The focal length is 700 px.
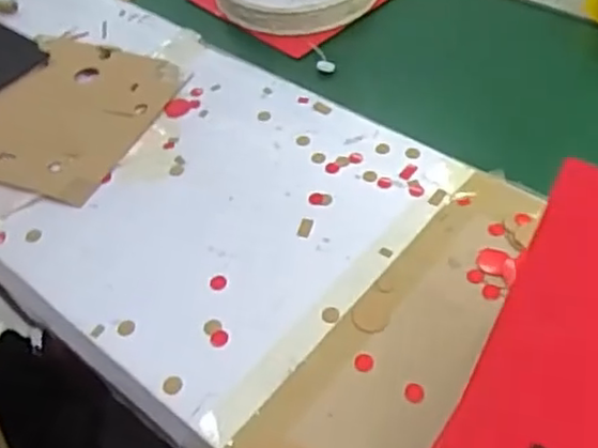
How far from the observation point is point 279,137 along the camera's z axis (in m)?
0.706

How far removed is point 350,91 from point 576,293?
1.507ft

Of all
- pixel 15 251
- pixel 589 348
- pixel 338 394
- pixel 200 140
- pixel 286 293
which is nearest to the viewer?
pixel 589 348

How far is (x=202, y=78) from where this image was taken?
78.4cm

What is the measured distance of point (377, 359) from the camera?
1.757 ft

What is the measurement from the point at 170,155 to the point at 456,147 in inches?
12.98

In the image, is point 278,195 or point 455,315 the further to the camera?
point 278,195

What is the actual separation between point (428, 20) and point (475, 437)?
0.584 meters

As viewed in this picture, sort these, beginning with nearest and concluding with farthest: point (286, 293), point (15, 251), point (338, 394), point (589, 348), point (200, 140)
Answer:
point (589, 348) < point (338, 394) < point (286, 293) < point (15, 251) < point (200, 140)

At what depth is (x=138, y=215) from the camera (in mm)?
658

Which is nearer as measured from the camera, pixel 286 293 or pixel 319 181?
pixel 286 293

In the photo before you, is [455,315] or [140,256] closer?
[455,315]

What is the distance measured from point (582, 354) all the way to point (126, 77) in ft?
1.920

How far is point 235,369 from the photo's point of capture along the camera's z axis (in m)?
0.546

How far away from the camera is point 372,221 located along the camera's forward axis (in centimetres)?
62.6

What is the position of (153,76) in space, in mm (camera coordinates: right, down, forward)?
(-165, -169, 781)

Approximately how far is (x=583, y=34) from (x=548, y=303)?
55.2 centimetres

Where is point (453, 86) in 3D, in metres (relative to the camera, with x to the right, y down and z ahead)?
(0.184, -0.166, 0.814)

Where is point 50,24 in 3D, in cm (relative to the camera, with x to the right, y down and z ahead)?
(-31.9, -25.8, 87.7)

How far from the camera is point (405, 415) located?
51.2cm

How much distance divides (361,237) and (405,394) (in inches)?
5.77

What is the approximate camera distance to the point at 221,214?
2.116 ft

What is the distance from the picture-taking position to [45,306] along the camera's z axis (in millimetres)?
605
